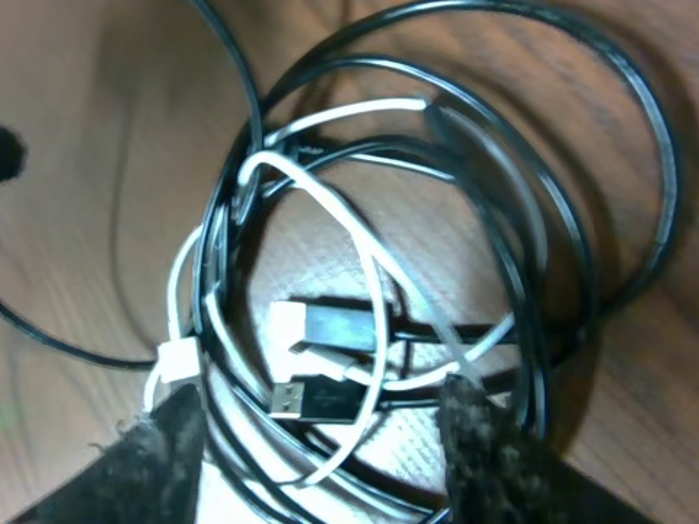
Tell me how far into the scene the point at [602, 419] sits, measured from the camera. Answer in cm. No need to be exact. 13
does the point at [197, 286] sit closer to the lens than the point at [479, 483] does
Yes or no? No.
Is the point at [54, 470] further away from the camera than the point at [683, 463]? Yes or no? Yes.
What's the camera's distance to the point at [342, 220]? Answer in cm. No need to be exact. 15
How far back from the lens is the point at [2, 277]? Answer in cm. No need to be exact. 25
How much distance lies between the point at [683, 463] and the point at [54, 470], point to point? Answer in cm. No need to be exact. 27
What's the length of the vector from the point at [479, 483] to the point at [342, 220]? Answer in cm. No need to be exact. 10
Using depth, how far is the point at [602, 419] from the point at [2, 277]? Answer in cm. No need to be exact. 29
